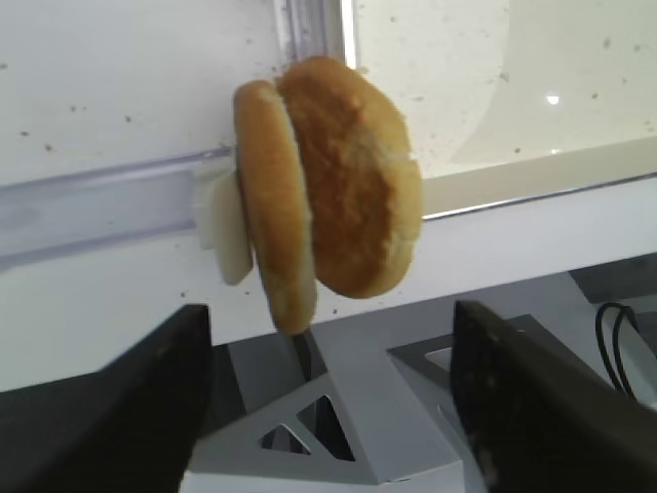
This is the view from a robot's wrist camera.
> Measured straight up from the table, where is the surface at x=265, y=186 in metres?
0.087 metres
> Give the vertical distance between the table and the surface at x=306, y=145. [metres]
0.045 metres
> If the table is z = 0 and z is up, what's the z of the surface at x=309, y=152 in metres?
0.046 metres
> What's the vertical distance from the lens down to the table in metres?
0.216 metres
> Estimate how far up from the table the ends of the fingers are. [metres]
0.118 metres
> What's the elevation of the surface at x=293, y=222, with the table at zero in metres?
0.092 metres
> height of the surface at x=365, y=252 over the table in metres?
0.070 metres
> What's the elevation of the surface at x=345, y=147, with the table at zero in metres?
0.063 metres
